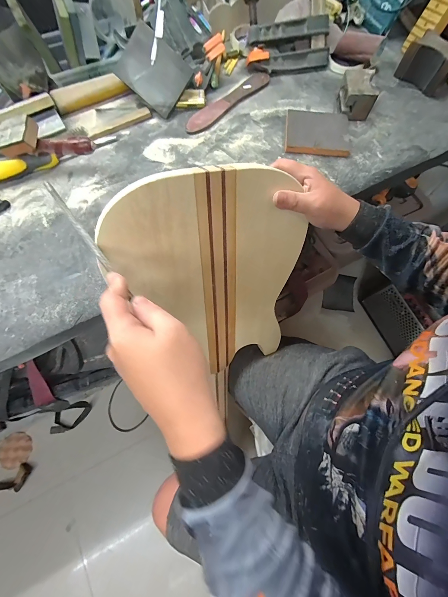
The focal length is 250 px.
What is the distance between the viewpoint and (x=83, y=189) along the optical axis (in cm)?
46.2

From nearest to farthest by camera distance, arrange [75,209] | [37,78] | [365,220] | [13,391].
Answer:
[365,220] < [75,209] < [37,78] < [13,391]

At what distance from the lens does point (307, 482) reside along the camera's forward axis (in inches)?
14.61

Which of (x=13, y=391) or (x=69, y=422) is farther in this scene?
(x=69, y=422)

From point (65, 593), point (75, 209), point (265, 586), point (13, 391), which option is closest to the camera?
point (265, 586)

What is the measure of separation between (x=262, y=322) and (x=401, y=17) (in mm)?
812

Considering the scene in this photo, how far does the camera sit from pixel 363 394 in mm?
350

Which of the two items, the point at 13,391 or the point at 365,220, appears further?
the point at 13,391

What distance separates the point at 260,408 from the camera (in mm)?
542

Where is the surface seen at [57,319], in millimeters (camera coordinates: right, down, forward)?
(-254, 31, 388)

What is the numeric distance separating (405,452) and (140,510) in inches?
45.91

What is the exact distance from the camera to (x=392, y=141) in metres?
0.498

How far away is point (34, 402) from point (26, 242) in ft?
1.549

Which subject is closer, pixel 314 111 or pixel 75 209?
pixel 75 209

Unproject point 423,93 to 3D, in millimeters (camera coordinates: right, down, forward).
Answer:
(426, -437, 543)

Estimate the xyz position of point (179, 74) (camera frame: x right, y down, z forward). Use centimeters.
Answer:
(-8.5, -42.1, 47.9)

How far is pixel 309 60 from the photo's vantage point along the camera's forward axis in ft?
1.807

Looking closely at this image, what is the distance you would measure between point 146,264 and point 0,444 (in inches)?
46.28

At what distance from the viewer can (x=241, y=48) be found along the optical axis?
1.753 ft

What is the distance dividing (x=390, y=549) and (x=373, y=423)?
116mm

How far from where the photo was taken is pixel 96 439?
1.057 m

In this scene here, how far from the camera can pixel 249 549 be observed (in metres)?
0.212

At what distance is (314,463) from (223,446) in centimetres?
22.1
